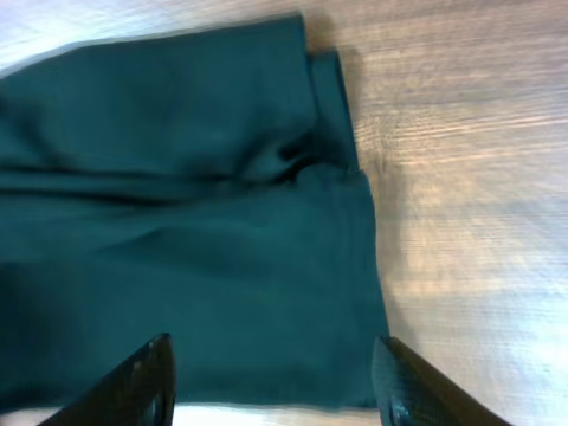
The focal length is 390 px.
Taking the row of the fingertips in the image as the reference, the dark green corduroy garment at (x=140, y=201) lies above it.
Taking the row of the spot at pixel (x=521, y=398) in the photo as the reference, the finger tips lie above it.
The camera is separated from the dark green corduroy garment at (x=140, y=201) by 24.5 centimeters.
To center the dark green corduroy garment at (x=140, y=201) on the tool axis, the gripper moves 9.2 centimeters to the left and 2.5 centimeters down.
